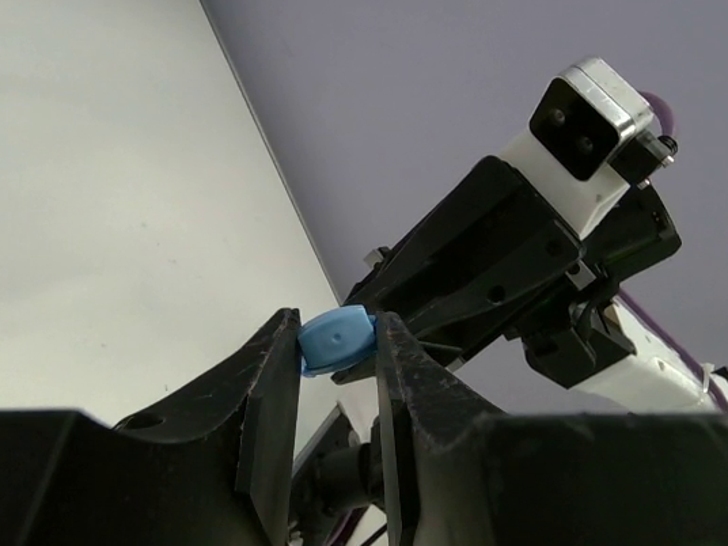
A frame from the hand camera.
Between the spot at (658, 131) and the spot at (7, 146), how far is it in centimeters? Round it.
My estimate is 43 cm.

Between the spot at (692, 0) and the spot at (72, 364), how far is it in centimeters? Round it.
My estimate is 75 cm.

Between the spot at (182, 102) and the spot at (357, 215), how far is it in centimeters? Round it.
My estimate is 31 cm.

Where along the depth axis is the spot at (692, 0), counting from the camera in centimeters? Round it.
62 cm, roughly.

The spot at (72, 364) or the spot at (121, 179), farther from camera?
The spot at (121, 179) sits farther back.

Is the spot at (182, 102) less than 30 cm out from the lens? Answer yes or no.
No

